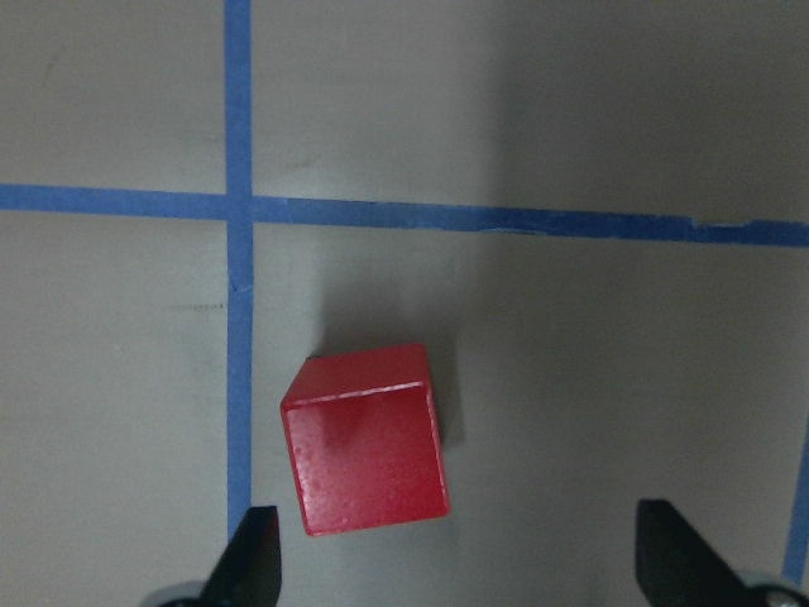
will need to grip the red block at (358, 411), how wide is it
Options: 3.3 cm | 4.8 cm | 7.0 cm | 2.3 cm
4.8 cm
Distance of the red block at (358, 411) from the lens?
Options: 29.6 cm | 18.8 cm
18.8 cm
